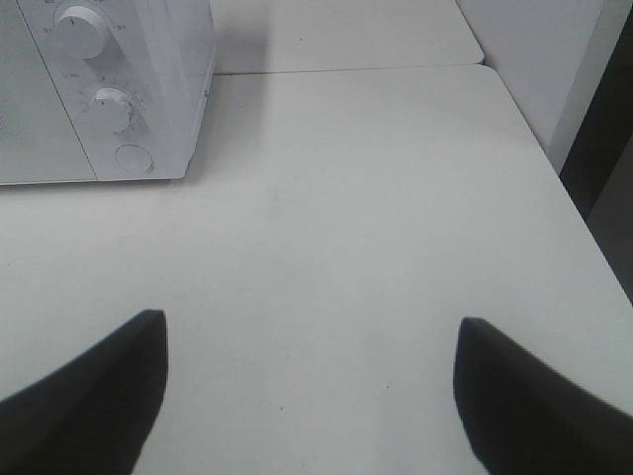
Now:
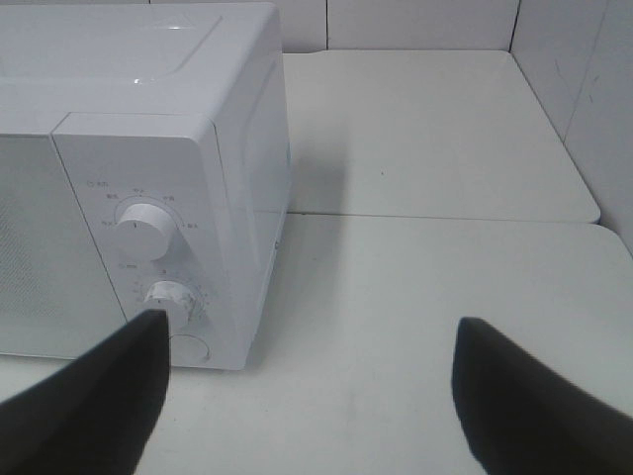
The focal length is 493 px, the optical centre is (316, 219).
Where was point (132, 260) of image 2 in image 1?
[74, 69]
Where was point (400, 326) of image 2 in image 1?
[315, 144]
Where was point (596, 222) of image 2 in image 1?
[481, 63]
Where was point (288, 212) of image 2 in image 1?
[215, 73]
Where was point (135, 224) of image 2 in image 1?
[72, 20]
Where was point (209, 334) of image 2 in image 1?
[150, 143]
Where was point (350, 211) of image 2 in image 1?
[272, 70]
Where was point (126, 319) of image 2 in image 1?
[76, 133]
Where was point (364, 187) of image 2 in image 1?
[284, 51]
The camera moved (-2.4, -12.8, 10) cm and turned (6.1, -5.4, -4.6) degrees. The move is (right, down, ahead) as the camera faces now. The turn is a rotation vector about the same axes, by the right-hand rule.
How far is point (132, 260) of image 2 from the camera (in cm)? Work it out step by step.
In image 1: (74, 69)
Lens distortion: small
Corrected for the turn = (74, 69) rotated by (-6.1, 5.4, 4.6) degrees = (145, 114)
Shift in y = 114 − 260 = -146 px
Pixels from centre = 114 − 219 = -105 px
Depth = (focal length × move down − pixels from centre × move ahead) / shift = (493 × (-12.8) − (-105) × 10) / (-146) = (-6310.4 − (-1050)) / (-146) = -5260.4 / (-146) = 36.0 cm
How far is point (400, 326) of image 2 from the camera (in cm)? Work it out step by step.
In image 1: (315, 144)
Lens distortion: small
Corrected for the turn = (315, 144) rotated by (-6.1, 5.4, 4.6) degrees = (365, 199)
Shift in y = 199 − 326 = -127 px
Pixels from centre = 199 − 219 = -20 px
Depth = (focal length × move down − pixels from centre × move ahead) / shift = (493 × (-12.8) − (-20) × 10) / (-127) = (-6310.4 − (-200)) / (-127) = -6110.4 / (-127) = 48.1 cm
